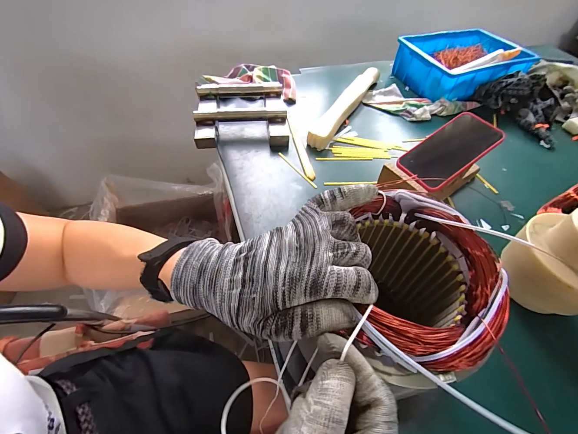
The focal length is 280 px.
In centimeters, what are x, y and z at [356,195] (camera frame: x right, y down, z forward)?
(5.1, -1.6, 21.4)

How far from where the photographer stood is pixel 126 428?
1.190 feet

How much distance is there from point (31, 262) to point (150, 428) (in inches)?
10.73

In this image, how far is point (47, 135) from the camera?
1092 millimetres

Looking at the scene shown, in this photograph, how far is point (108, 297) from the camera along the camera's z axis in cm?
72.7

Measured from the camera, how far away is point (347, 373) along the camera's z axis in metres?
0.149

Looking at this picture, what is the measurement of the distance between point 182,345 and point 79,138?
1.038m

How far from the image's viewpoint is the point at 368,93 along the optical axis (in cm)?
67.9

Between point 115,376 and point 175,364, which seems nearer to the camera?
point 115,376

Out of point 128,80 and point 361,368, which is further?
point 128,80

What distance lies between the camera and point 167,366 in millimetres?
450

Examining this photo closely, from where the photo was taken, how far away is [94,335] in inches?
20.93

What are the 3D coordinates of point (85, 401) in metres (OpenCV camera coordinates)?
(-0.252, 0.229, 0.353)

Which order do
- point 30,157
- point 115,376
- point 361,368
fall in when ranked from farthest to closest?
point 30,157
point 115,376
point 361,368

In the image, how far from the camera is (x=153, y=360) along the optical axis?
45.6 cm

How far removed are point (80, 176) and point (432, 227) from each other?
1367 millimetres

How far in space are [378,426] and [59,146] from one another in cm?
141.8

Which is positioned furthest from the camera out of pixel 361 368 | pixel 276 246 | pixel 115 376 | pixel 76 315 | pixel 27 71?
pixel 27 71

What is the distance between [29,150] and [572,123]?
1.693 meters

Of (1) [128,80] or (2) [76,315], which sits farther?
(1) [128,80]

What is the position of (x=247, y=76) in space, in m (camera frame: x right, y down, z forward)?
(-0.097, -0.332, 0.670)

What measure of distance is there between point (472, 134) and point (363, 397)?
26.17 inches

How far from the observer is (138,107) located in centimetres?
109.6
